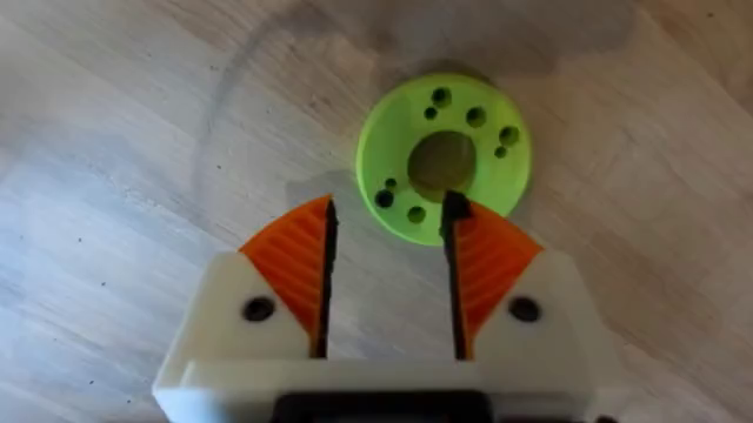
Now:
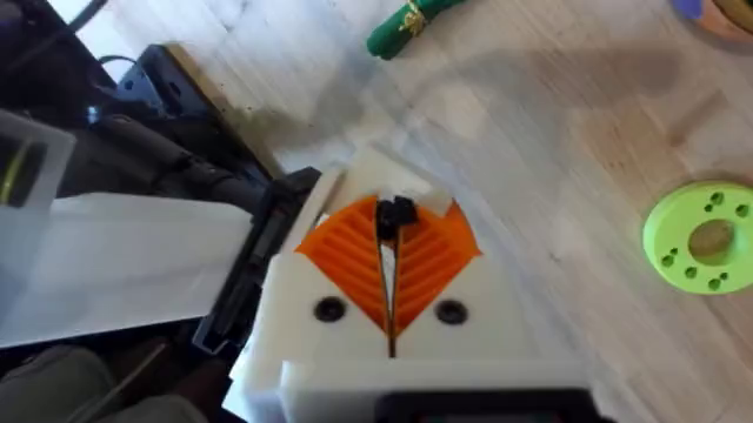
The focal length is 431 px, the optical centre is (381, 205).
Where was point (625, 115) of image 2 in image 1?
[296, 20]
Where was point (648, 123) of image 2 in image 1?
[334, 23]
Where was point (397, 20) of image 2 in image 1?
out of view
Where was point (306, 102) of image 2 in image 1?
out of view
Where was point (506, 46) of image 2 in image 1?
out of view
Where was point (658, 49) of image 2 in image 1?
out of view
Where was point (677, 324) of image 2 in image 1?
hidden
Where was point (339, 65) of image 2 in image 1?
out of view
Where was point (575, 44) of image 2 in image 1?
out of view
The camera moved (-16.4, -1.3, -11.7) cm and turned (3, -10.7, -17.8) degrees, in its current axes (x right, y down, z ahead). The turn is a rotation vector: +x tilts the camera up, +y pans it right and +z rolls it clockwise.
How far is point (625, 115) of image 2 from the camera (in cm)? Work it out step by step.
Same point in image 1: (296, 20)
Lens distortion: small
With the camera's turn undone = (296, 20) rotated by (-3, 10.7, 17.8) degrees = (432, 43)
Shift in x = 432 - 625 = -193 px
Pixels from centre = 432 - 381 = 51 px
Depth = (focal length * move right - pixels from centre * move ahead) / shift = (431 * (-16.4) - 51 * (-11.7)) / (-193) = (-7068.4 - (-596.7)) / (-193) = -6471.7 / (-193) = 33.5 cm
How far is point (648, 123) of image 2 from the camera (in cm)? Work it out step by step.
Same point in image 1: (334, 23)
Lens distortion: small
With the camera's turn undone = (334, 23) rotated by (-3, 10.7, 17.8) degrees = (467, 54)
Shift in x = 467 - 648 = -181 px
Pixels from centre = 467 - 381 = 86 px
Depth = (focal length * move right - pixels from centre * move ahead) / shift = (431 * (-16.4) - 86 * (-11.7)) / (-181) = (-7068.4 - (-1006.2)) / (-181) = -6062.2 / (-181) = 33.5 cm
